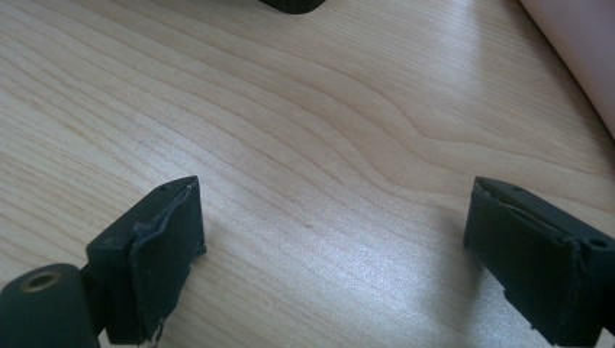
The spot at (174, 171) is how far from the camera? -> The spot at (174, 171) sits about 11.3 centimeters away.
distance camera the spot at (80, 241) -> Looks like 10.1 centimeters.
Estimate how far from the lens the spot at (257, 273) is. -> 9.7 centimeters from the camera.
